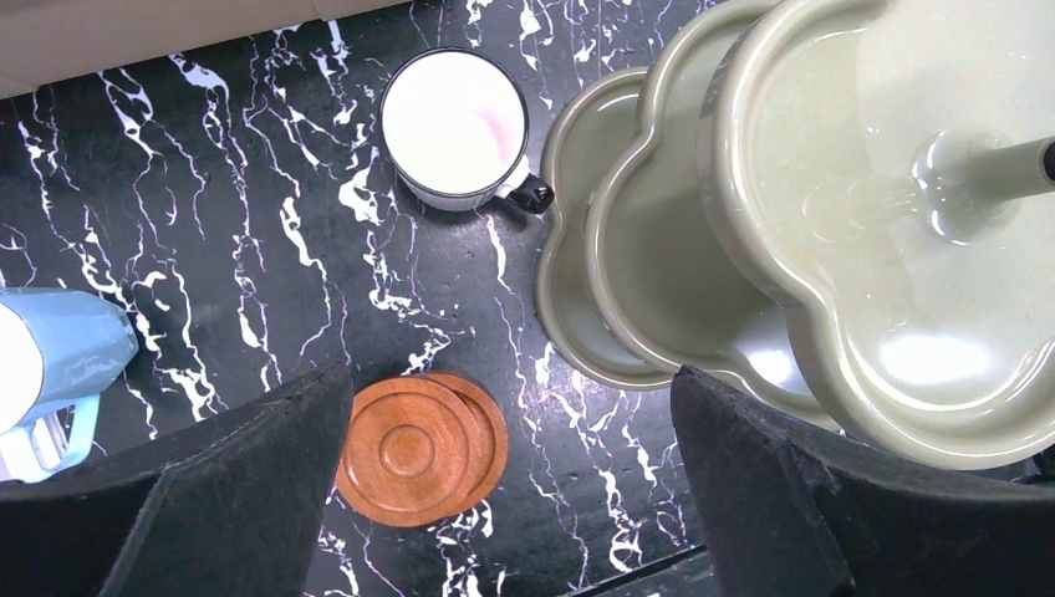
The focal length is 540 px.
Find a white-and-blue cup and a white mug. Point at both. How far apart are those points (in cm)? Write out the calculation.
White-and-blue cup: at (56, 361), depth ≈ 29.7 cm
White mug: at (454, 127), depth ≈ 31.7 cm
Offset across the image ≈ 26.0 cm
Depth offset = 31.7 - 29.7 = 2.0 cm
Distance = √(offset across the image² + depth offset²) = √(26.0² + 2.0²) = 26.1 cm
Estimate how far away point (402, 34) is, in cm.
40.3
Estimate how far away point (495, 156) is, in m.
0.321
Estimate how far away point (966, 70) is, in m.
0.192
